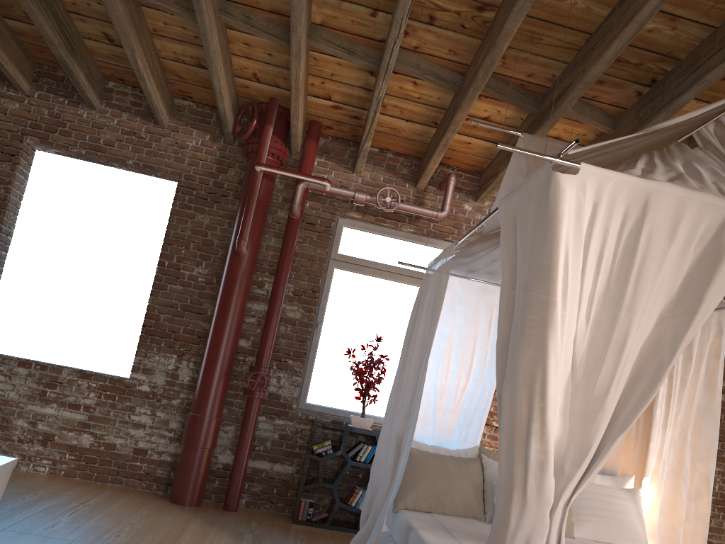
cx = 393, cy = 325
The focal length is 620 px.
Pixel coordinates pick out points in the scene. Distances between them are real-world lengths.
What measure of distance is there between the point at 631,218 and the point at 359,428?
3.45m

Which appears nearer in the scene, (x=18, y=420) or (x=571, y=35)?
(x=571, y=35)

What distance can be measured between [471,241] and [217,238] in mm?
2615

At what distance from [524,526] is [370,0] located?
3196mm

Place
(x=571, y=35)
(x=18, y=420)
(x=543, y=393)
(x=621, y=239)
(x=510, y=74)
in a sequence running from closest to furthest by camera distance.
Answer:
(x=543, y=393) < (x=621, y=239) < (x=571, y=35) < (x=510, y=74) < (x=18, y=420)

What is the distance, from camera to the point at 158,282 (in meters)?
5.38

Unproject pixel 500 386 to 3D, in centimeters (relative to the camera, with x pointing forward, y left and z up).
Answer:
(246, -42, -24)

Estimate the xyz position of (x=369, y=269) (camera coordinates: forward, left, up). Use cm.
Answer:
(573, 22, 52)

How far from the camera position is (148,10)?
4.32 meters

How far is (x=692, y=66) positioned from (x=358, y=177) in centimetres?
293

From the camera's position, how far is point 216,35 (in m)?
4.11

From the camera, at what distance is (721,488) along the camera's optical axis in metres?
5.99

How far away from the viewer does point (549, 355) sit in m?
2.11

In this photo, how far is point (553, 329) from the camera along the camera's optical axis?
6.95ft

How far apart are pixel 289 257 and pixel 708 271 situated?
3.69 meters

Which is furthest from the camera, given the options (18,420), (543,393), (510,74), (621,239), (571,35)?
(18,420)

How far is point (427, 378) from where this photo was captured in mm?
4373

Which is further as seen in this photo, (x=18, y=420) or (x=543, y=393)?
(x=18, y=420)

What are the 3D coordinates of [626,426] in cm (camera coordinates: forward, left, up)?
(217, -81, -35)

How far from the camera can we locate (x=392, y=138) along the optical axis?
18.1ft

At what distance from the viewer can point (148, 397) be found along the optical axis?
5.28 meters

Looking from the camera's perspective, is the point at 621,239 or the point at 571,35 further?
the point at 571,35

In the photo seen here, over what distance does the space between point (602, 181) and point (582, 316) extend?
0.49m
